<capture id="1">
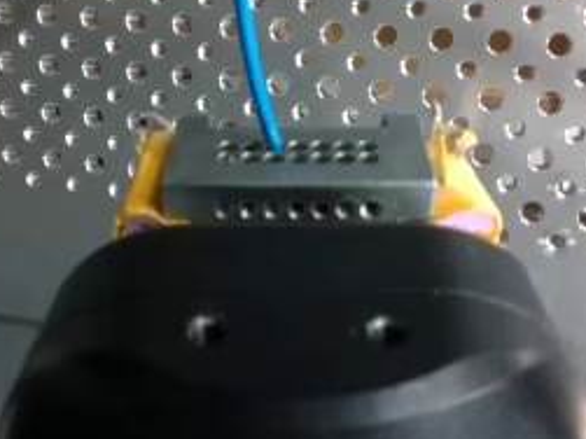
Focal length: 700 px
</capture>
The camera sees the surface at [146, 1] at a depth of 276 mm.
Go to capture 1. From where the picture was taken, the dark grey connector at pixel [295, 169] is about 107 mm away.
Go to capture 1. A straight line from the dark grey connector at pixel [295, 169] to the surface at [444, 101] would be 167 mm long.
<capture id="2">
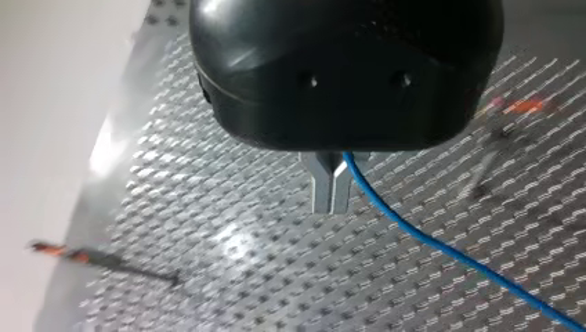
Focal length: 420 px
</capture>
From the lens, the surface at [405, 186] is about 411 mm away.
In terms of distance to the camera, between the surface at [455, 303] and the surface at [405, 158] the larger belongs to the surface at [405, 158].
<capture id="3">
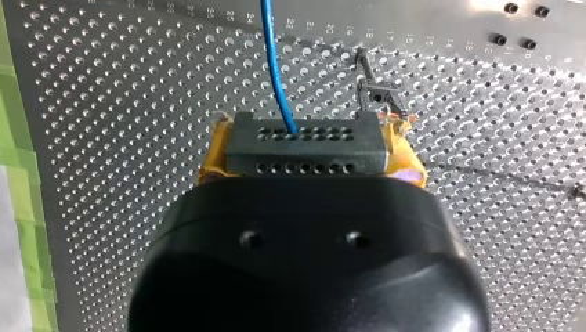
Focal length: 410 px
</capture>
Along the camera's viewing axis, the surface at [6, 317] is 663 mm out.
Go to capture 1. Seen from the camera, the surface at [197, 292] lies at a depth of 75 mm.
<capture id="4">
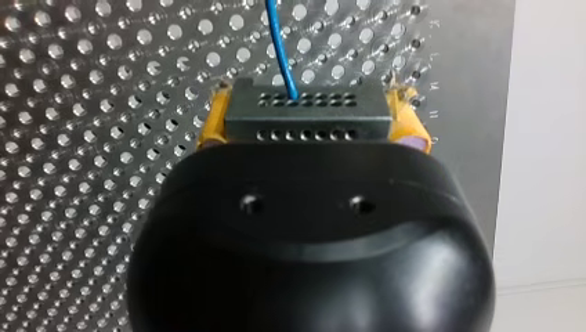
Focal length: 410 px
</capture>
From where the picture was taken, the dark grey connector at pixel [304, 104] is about 111 mm away.
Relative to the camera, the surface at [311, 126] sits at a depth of 108 mm.
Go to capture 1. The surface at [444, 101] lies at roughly 261 mm from the camera.
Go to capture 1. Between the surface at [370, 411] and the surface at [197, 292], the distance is 23 mm.
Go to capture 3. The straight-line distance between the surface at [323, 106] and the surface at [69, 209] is 361 mm.
